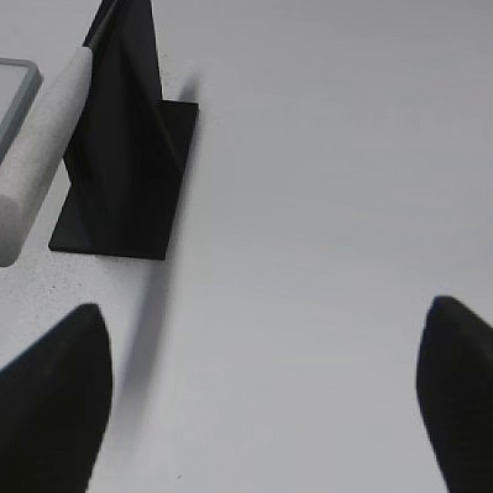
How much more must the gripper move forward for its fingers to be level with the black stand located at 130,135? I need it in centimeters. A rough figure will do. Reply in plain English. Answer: The gripper's remaining advance to be level with the black stand located at 130,135 is 29 centimetres.
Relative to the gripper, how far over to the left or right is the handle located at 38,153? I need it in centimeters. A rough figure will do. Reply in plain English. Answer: The horizontal offset in the image from the tool tip to the handle located at 38,153 is 10 centimetres left.
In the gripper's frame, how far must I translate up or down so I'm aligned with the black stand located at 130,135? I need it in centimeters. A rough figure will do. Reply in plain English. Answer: The TCP, moving up or down in the gripper's frame to center on the black stand located at 130,135, needs to go 4 centimetres down.
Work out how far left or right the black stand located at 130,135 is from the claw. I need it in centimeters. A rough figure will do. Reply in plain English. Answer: The side offset from the fingertips to the black stand located at 130,135 works out to 9 centimetres left.
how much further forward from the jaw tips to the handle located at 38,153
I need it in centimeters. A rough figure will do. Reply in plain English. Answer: The axial distance from the jaws to the handle located at 38,153 is 16 centimetres.
